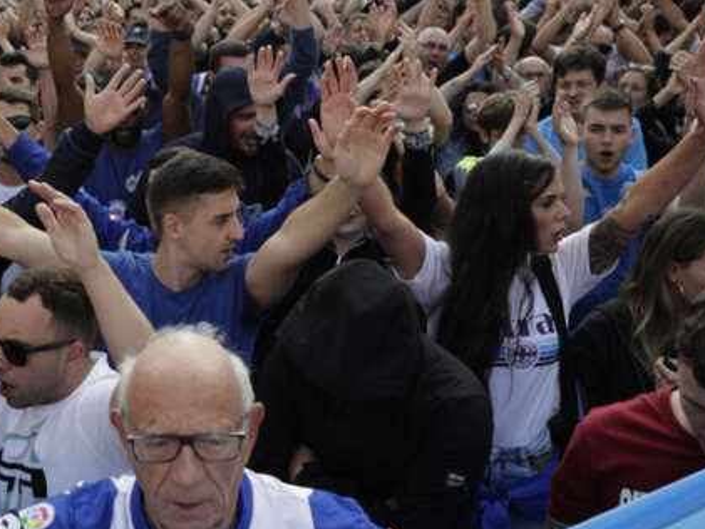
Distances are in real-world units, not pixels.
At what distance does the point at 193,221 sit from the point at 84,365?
666 mm

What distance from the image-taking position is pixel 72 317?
2.51m

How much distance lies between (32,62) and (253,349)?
4453 millimetres

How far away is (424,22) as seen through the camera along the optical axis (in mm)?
8588

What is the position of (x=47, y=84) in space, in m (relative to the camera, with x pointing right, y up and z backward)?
(-2.11, 1.25, -5.95)

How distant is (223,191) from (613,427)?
1.39 meters

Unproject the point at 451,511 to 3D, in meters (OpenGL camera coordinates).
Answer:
(0.27, -0.70, -2.70)

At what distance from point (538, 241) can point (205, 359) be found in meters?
1.65

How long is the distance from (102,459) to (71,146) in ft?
5.61

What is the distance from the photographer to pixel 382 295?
8.28 ft

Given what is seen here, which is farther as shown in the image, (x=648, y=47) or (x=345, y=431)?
(x=648, y=47)

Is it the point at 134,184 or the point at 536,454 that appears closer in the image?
the point at 536,454

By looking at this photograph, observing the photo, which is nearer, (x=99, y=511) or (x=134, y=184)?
(x=99, y=511)

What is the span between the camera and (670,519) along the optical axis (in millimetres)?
1875

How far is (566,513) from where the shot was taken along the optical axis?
2.64 m

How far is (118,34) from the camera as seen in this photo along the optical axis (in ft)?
17.7

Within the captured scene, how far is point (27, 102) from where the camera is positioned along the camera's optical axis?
5.50 metres

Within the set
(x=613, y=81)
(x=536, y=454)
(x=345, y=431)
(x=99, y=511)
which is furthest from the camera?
(x=613, y=81)

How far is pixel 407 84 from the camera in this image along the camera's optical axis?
4077mm

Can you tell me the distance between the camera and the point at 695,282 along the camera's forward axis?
3099 millimetres

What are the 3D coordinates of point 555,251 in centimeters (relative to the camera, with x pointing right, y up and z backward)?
(72, 5, -343)

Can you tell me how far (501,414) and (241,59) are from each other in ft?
12.0

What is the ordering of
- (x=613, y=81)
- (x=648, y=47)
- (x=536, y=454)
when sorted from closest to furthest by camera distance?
(x=536, y=454) < (x=613, y=81) < (x=648, y=47)
